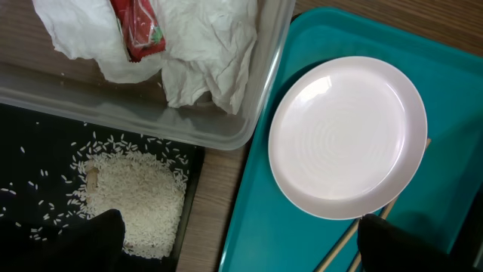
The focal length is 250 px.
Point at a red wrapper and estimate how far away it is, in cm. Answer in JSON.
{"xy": [145, 41], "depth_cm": 21.9}
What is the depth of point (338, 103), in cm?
28.2
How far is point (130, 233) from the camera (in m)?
0.286
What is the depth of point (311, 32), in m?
0.265
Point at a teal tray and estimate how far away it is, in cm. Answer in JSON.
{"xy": [281, 240], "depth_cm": 31.3}
